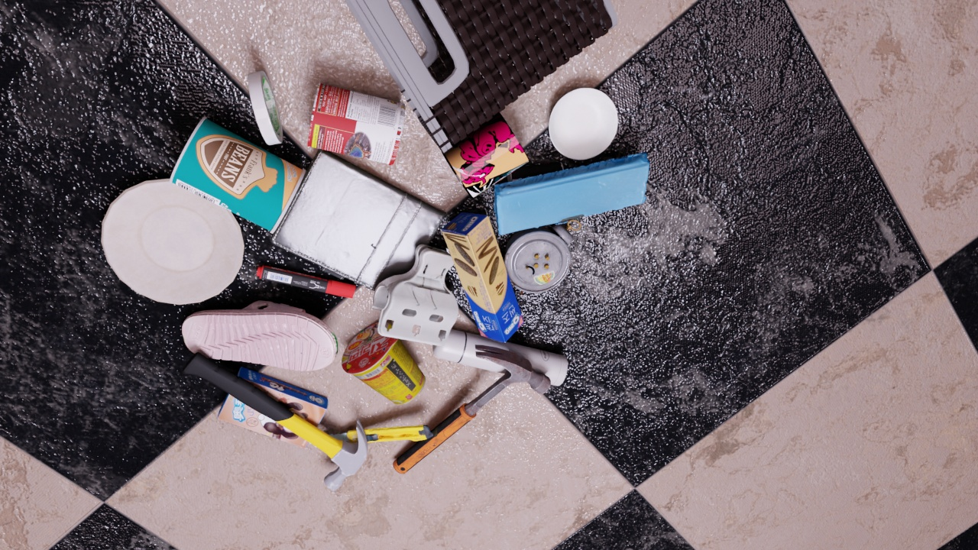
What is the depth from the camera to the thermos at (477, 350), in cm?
115.0
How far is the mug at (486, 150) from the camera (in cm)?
99.7
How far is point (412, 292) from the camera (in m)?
1.019
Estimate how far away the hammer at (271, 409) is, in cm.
110.3
